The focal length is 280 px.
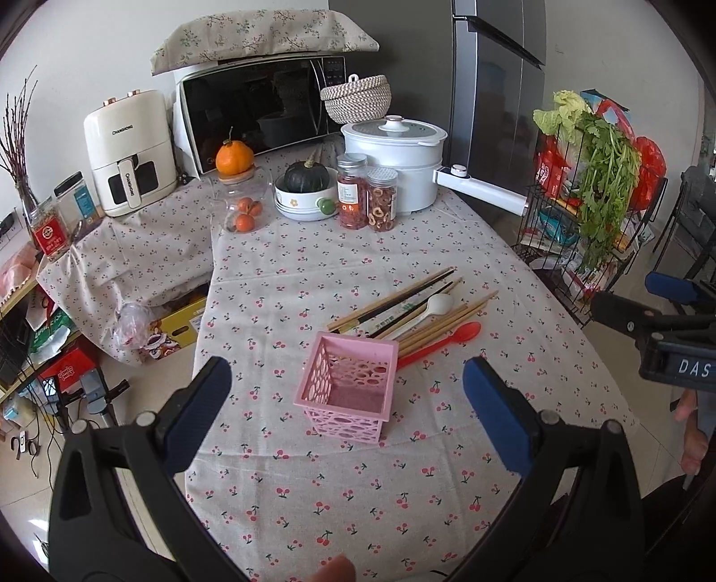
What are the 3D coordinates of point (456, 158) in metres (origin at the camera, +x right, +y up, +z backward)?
(0.321, 0.358, -0.699)

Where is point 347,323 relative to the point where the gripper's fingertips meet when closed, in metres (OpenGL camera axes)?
(0.002, -0.023, -0.252)

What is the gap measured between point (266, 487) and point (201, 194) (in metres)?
0.653

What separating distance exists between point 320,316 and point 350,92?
0.475m

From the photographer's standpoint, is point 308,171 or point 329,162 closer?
point 308,171

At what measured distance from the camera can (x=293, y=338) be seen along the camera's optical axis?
0.371 metres

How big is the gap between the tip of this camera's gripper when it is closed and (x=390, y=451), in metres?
0.193

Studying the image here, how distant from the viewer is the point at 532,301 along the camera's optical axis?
0.385m

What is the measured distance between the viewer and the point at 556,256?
20.02 inches

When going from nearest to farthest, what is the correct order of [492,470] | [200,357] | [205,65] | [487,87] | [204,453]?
[492,470]
[204,453]
[200,357]
[205,65]
[487,87]

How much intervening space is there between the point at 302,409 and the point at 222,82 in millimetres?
651

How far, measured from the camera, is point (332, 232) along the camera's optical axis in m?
0.550

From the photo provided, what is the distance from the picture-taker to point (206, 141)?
0.511m

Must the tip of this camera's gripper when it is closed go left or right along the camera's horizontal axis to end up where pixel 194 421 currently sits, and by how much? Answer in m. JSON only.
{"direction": "left", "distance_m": 0.049}

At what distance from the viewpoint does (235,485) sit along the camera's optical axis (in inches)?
8.49

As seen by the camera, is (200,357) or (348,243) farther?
(348,243)

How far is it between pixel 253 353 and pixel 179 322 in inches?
17.92

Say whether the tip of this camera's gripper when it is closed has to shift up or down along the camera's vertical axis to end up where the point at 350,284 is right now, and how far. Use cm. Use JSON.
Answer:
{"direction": "up", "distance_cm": 3.0}

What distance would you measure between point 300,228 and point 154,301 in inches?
17.20

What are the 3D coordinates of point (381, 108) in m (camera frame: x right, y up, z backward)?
(0.083, 0.401, -0.545)

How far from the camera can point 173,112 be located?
1.616 ft

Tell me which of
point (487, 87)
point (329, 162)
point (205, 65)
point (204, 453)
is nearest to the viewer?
point (204, 453)

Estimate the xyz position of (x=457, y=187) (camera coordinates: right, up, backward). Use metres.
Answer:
(0.230, 0.194, -0.514)

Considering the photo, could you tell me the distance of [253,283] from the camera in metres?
0.450

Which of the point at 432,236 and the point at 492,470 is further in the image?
the point at 432,236

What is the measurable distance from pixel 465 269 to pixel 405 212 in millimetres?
198

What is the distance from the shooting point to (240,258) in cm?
49.8
